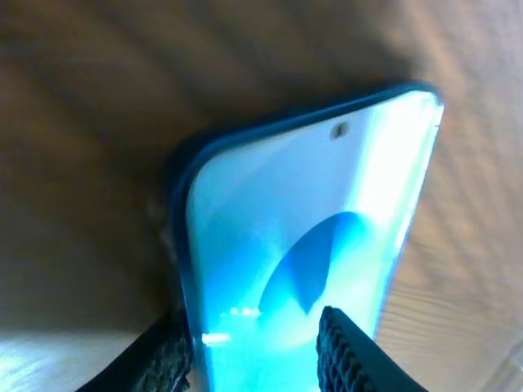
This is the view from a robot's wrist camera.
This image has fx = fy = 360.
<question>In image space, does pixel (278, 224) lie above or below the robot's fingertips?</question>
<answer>above</answer>
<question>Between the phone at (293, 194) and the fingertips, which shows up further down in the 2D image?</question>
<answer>the fingertips</answer>
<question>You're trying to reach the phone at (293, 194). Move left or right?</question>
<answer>right</answer>
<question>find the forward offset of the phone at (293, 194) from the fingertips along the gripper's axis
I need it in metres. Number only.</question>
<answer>0.011</answer>
